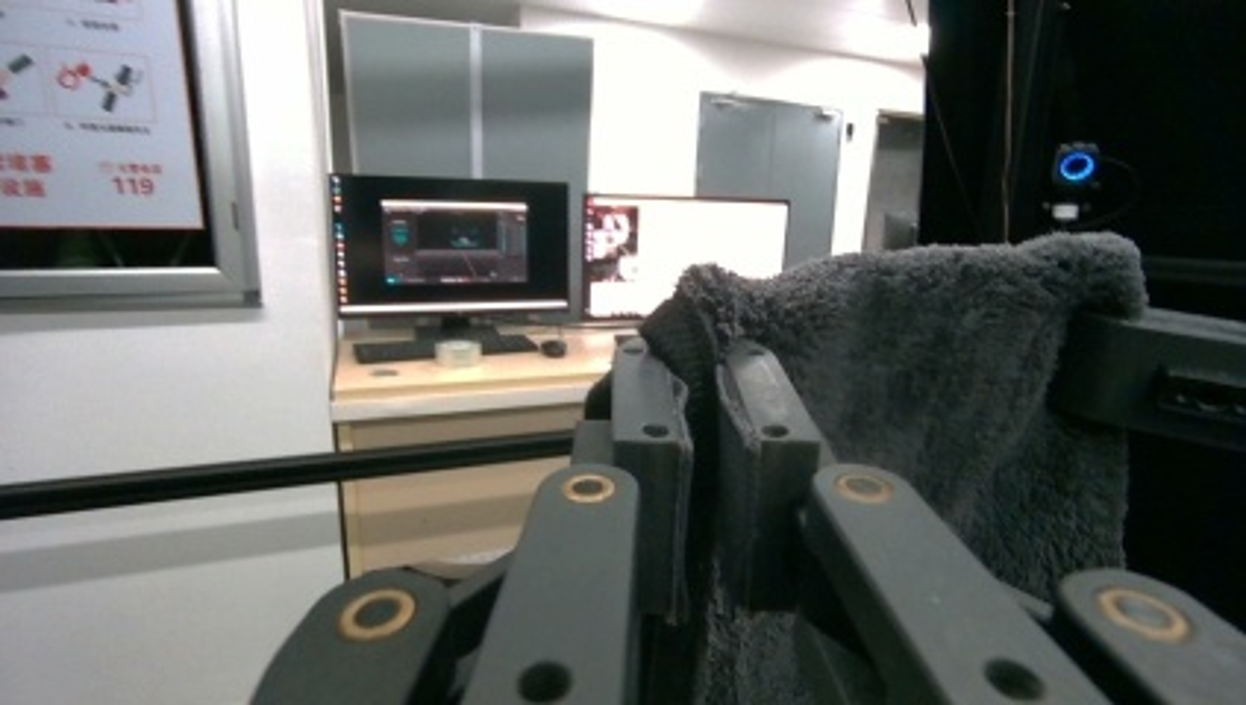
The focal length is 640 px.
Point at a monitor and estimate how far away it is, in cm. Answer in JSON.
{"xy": [650, 233], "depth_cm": 181.4}
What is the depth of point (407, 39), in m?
1.731
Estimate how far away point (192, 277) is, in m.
1.099
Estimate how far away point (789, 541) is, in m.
0.080
